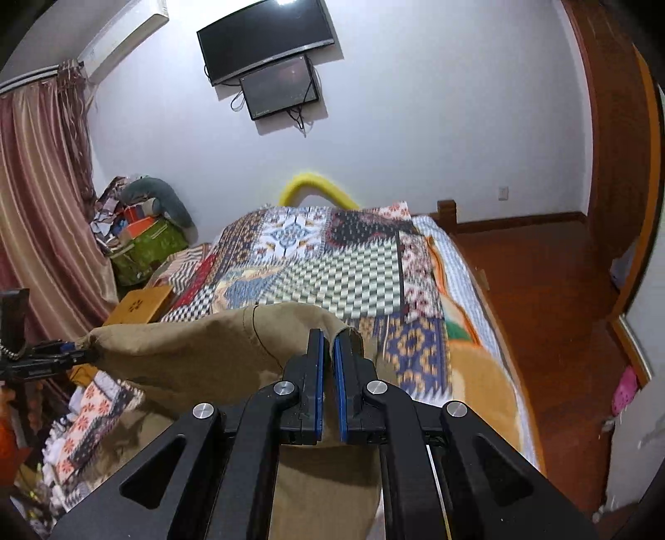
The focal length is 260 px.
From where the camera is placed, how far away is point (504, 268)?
3.873 feet

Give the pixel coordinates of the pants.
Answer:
[187,353]

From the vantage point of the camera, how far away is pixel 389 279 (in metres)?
0.468

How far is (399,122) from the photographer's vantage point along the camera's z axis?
1.180 m

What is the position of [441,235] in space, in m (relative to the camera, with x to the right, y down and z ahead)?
(0.356, -0.122, 0.725)

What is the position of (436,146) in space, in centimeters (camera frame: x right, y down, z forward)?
(63.2, -72.8, 123.1)

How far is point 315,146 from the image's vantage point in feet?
4.326

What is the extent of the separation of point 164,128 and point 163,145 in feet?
0.398

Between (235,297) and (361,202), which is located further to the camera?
(361,202)

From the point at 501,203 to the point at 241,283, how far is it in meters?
1.650

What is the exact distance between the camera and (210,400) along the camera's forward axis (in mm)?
171

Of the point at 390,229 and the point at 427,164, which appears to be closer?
the point at 390,229

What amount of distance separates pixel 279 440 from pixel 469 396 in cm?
28.0

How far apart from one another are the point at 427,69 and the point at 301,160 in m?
0.908

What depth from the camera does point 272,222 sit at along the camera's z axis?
75.5 centimetres

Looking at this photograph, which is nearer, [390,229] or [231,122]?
[390,229]

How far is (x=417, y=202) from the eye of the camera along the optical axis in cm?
145.3

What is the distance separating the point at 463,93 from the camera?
100.5 cm
